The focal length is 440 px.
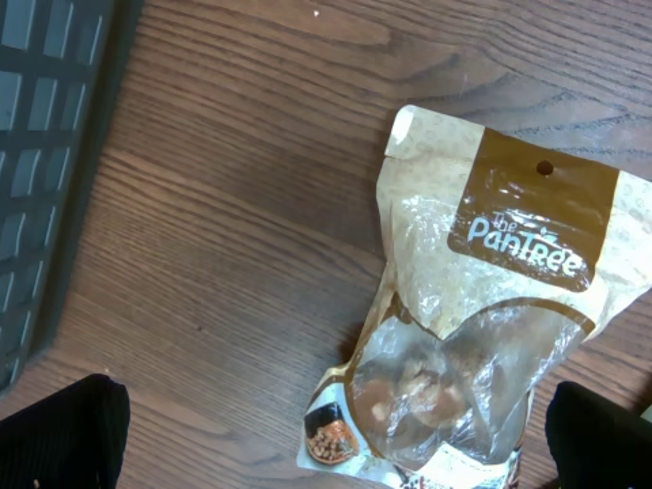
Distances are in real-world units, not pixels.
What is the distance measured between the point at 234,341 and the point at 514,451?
0.183 m

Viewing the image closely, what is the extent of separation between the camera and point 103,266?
31.4 cm

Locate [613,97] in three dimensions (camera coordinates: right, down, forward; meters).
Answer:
(0.150, -0.077, 0.226)

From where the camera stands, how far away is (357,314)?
280 mm

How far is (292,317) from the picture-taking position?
0.290 meters

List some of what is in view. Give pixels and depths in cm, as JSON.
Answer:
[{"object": "brown snack pouch", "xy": [508, 313], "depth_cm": 22.4}]

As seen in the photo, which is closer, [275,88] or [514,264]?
[514,264]

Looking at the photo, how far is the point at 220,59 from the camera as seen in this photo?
267 millimetres

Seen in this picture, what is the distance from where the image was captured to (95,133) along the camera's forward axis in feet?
0.938

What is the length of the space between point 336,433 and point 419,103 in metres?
0.198

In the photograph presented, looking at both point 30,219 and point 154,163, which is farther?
point 154,163

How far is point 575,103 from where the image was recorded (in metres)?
0.231

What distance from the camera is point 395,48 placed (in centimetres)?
24.5

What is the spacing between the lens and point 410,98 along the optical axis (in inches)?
9.77

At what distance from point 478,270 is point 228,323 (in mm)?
169

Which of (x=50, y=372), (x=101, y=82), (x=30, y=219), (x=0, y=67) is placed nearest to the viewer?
(x=0, y=67)

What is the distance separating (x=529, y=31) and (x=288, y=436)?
292 mm

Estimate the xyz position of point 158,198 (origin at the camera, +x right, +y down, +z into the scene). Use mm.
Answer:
(-112, -30, 295)
